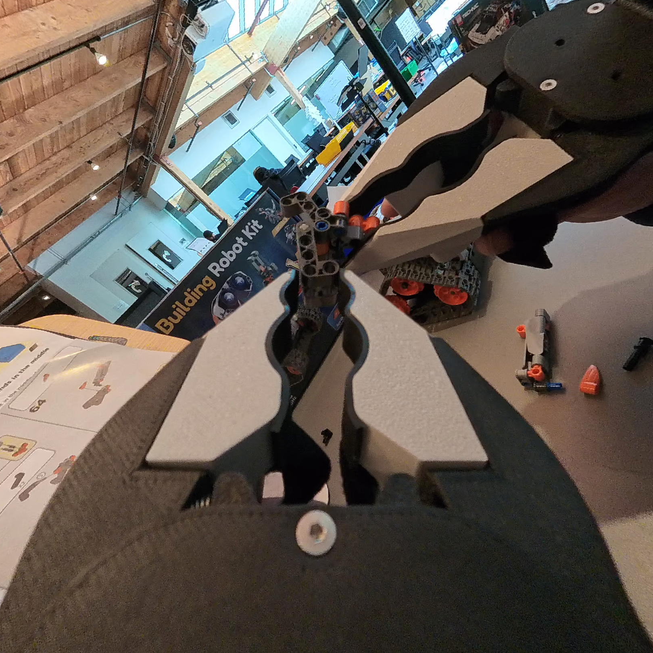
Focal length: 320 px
### Which lies at a shorter distance from the camera: point (13,386) or point (6,214)? Return JSON.
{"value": "point (13,386)"}

### Point (590,319) is how far from the camera (cm)? Return JSON.
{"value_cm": 25.4}

### Please report the distance between the lens and point (464,28). (Unit: cm) Return JSON.
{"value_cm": 141.1}

### Camera distance of point (157,364) (cm)? Return JSON.
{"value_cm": 31.5}

### From the camera, how far is point (107,495) (cm)? Return JSON.
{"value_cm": 5.8}

### What's the camera's distance to point (358,126) (cm)? Return JSON.
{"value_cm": 292.8}

### Based on this photo, what's the distance between point (157,364) and point (107,495) (cm)? Return JSON.
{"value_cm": 28.5}

